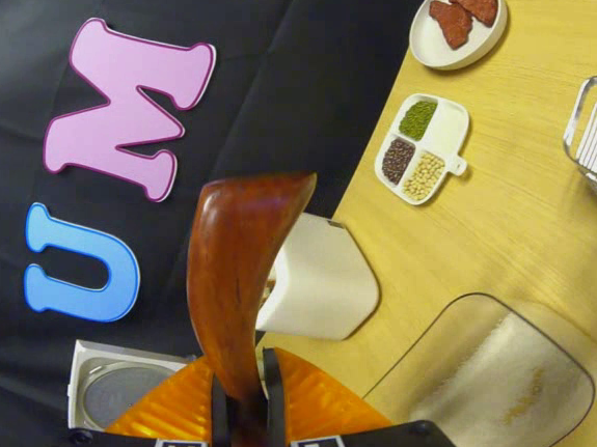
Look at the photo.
More than 6 cm between the camera and the spoon at (242,268)?
(a) No
(b) Yes
b
Quick one: depth of point (136,218)?
(a) 64.1 cm
(b) 115.5 cm
a
depth of the white chopstick holder at (321,282)
(a) 40.0 cm
(b) 82.5 cm
a
Can you tell how far point (297,370) is from the camera?
(a) 56.4 cm
(b) 12.1 cm
(c) 26.1 cm
b
From this vantage point, how far off is point (78,171)?
(a) 56.5 cm
(b) 109.1 cm
a
Could you estimate how far point (274,228) is from the camera?
(a) 19.7 cm
(b) 30.1 cm
(c) 12.9 cm
(d) 8.4 cm
d
The spoon at (242,268) is how far from the white chopstick holder at (321,282)?
(a) 32.5 cm
(b) 50.6 cm
a
